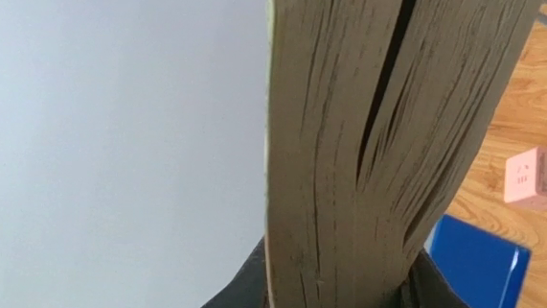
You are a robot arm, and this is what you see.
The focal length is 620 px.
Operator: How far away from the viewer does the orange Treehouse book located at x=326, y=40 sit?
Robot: 7.5 cm
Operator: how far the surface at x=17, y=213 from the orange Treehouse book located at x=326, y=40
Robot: 93.3 cm
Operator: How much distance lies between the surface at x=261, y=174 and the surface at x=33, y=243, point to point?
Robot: 34.3 cm
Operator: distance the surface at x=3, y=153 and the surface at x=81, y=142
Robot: 10.3 cm
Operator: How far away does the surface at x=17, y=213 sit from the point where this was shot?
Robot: 92.9 cm
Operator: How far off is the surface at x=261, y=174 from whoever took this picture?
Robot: 97.9 cm
